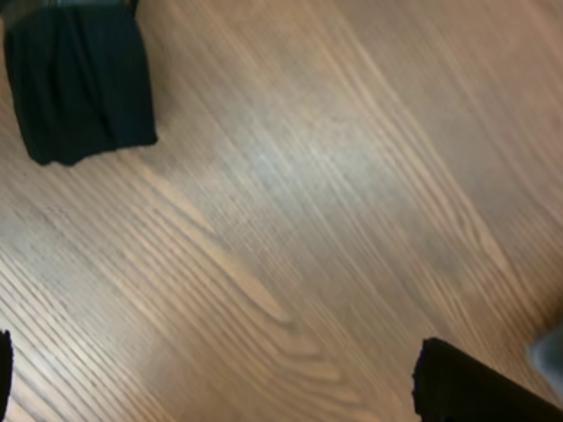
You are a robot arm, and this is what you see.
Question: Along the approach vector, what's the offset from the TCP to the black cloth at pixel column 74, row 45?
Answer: 20.2 cm.

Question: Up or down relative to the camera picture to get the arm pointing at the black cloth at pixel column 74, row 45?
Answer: Up.

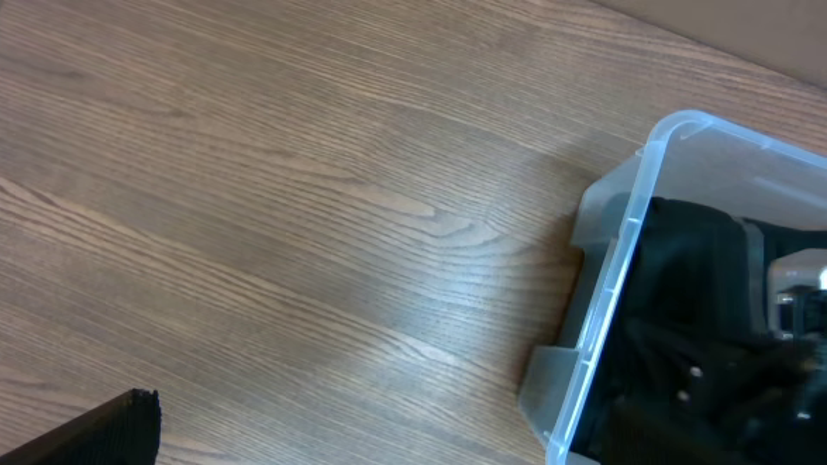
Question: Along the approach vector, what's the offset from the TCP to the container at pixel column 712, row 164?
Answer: 27.5 cm.

